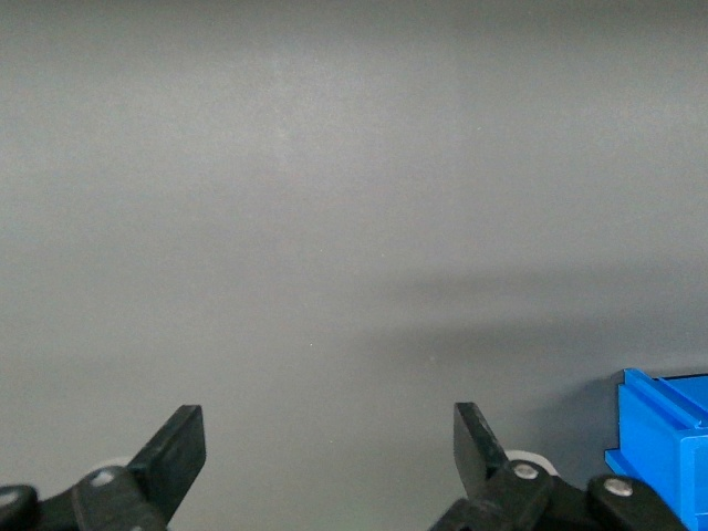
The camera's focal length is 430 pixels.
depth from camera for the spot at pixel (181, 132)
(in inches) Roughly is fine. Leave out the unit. 20
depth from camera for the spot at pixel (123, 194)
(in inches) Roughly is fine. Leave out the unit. 21
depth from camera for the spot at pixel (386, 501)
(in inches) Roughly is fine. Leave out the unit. 24
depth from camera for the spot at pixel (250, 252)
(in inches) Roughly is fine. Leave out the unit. 22
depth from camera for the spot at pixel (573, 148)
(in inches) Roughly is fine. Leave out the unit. 20
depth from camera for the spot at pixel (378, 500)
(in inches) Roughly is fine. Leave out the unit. 24
